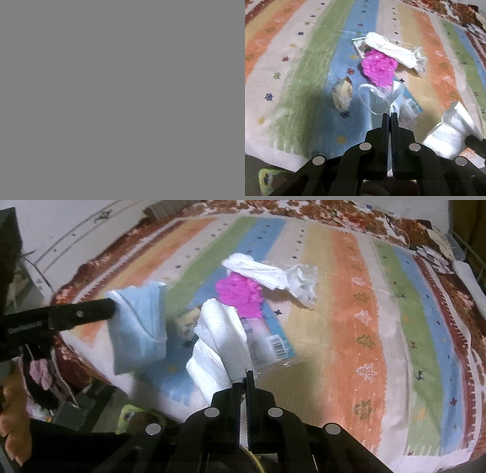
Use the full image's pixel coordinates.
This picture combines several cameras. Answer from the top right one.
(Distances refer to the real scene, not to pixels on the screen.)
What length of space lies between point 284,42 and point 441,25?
804 millimetres

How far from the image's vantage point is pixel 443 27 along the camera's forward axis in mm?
696

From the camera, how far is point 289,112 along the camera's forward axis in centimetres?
29.7

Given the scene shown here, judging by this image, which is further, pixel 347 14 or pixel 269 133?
pixel 347 14

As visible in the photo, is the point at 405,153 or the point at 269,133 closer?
the point at 405,153

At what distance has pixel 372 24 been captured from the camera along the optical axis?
52.6cm

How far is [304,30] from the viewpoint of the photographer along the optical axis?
1.419ft

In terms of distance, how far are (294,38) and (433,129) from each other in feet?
1.48

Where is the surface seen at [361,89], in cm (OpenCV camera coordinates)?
(-1.1, -2.0, 36.1)

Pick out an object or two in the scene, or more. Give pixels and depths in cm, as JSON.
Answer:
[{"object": "bed", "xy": [266, 48], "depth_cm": 36.2}]

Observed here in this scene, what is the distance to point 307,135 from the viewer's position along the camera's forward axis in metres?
0.28

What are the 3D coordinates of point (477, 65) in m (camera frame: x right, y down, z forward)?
(0.552, -0.151, 0.571)

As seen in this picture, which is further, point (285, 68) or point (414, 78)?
point (414, 78)

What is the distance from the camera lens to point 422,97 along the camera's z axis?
0.39 meters

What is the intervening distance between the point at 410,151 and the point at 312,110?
0.909 ft

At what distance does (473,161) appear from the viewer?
0.32m

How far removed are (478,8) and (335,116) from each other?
4.873ft

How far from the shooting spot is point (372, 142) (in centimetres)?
9.2
